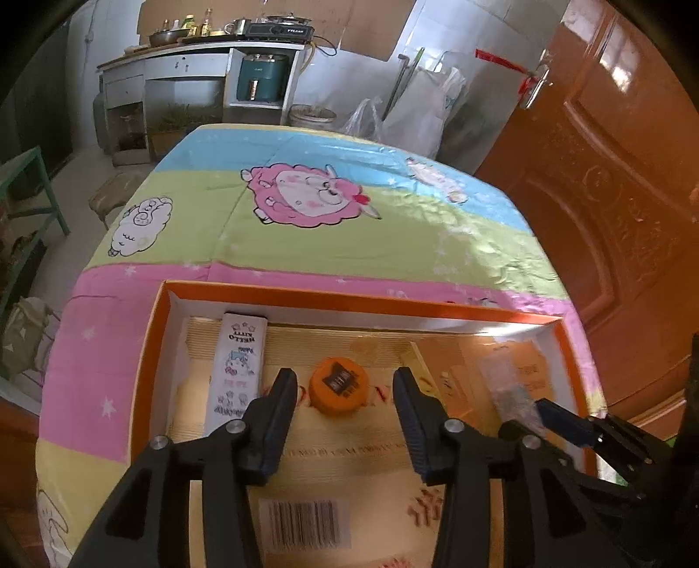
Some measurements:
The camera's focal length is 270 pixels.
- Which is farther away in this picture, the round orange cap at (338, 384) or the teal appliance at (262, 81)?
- the teal appliance
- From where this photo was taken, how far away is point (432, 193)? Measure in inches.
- 11.7 in
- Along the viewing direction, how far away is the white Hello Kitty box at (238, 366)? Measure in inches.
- 4.7 in
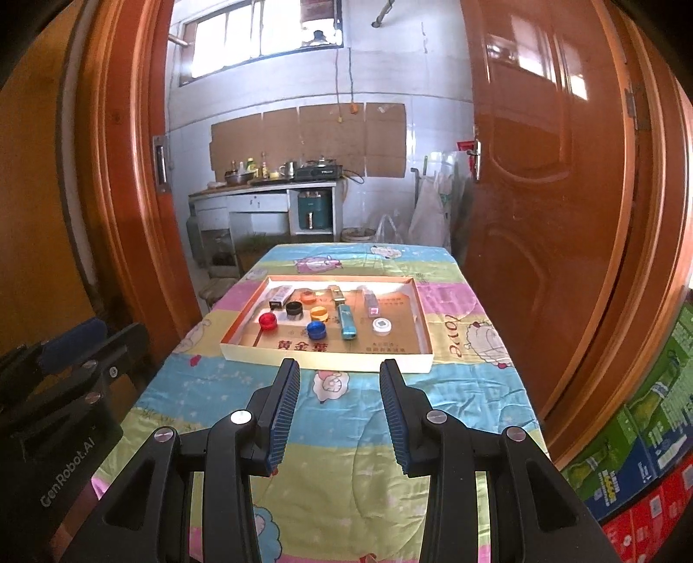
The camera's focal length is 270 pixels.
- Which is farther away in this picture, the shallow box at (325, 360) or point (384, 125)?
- point (384, 125)
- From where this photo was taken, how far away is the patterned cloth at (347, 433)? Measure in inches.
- 10.4 in
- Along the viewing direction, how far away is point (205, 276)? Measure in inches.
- 88.0 in
